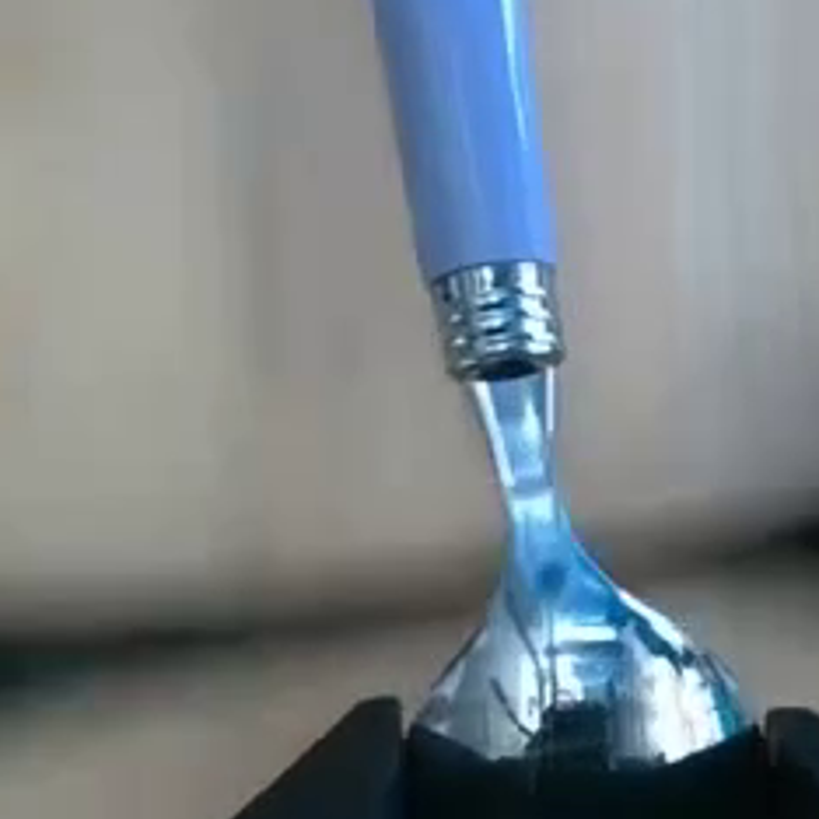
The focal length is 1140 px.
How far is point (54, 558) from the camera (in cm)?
12.4
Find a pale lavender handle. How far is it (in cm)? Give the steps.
Location: (442, 103)
Edges: (394, 104), (529, 85)
Span in pixels = sqrt((529 - 394)**2 + (104 - 85)**2) = 136 px
Physical span ~ 1.3 cm
Depth = focal length * physical span / span in pixels = 1140 * 1.3 / 136 = 10.9 cm
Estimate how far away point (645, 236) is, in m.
0.12
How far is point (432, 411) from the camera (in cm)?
12.3
